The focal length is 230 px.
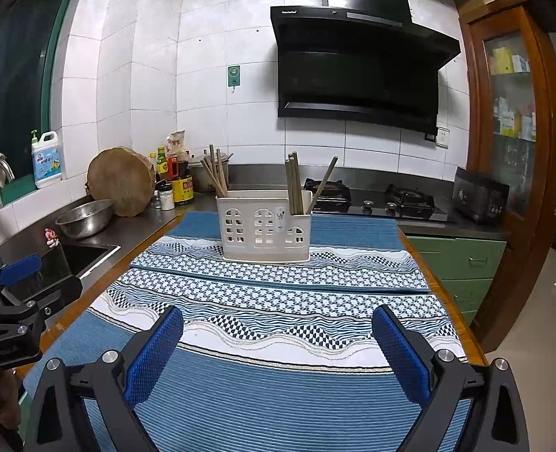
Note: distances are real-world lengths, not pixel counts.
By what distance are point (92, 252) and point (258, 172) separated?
94.9cm

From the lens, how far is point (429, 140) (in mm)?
1111

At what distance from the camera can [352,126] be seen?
3.803ft

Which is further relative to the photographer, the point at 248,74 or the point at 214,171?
the point at 248,74

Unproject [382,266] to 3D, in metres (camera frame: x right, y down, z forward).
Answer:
(0.228, 0.087, 0.472)

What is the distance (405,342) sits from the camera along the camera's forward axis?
7.0 cm

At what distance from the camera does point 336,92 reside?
1033 millimetres

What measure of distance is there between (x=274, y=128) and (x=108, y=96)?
915 mm

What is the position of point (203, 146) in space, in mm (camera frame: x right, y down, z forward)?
(-436, -474, 1286)

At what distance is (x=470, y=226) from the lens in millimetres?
800

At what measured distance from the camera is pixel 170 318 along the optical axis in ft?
0.303

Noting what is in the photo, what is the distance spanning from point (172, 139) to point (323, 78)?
2.846ft

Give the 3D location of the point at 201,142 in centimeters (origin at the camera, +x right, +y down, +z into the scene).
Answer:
(-44.8, -50.0, 127.9)

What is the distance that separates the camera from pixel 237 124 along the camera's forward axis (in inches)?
48.15

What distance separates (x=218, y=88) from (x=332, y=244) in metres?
1.119

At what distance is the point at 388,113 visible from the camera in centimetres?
104.9

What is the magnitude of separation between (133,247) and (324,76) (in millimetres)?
1132

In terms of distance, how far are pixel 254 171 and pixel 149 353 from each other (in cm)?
128.0

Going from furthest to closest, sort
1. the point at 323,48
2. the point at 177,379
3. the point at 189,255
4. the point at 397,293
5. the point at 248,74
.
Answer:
the point at 248,74, the point at 323,48, the point at 189,255, the point at 397,293, the point at 177,379

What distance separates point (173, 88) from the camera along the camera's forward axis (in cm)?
111.9

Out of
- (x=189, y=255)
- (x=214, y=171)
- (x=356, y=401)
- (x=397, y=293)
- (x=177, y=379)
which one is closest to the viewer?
(x=356, y=401)

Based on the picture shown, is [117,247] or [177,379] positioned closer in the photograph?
[177,379]

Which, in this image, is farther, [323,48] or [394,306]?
[323,48]
